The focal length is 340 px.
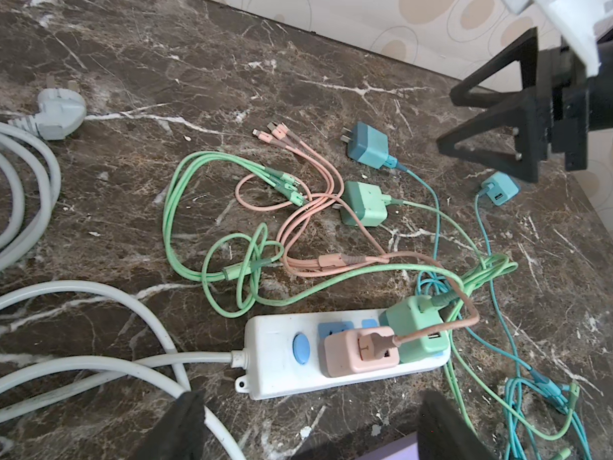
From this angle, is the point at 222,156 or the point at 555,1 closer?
the point at 555,1

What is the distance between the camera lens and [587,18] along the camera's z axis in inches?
8.25

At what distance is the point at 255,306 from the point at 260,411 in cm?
7.4

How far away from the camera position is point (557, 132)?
0.23 meters

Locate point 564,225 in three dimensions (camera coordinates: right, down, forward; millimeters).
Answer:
(438, -7, 568)

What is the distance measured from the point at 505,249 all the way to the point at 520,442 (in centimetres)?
22.3

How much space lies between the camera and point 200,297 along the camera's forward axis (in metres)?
0.27

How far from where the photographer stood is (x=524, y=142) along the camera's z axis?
243 millimetres

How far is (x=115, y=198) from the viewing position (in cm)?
27.7

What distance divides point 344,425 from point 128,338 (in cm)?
17.5

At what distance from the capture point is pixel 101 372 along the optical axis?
221 millimetres

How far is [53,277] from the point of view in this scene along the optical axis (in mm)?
236

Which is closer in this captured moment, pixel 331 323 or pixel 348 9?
pixel 331 323

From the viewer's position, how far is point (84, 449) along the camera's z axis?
20.6 centimetres

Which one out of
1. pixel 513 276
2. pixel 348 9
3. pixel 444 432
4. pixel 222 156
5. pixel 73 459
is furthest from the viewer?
pixel 348 9

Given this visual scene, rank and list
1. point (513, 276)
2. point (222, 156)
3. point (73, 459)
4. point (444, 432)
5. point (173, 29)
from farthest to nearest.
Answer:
point (513, 276)
point (173, 29)
point (222, 156)
point (73, 459)
point (444, 432)

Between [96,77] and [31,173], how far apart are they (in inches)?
4.40

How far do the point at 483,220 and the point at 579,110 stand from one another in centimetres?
27.7

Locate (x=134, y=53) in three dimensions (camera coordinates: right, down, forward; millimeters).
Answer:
(-179, -173, 349)

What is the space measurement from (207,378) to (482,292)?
0.33 m

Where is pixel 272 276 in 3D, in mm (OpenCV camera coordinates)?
(-30, 38, 305)

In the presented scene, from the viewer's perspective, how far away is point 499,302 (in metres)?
0.42

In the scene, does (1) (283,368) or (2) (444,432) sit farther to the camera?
(1) (283,368)
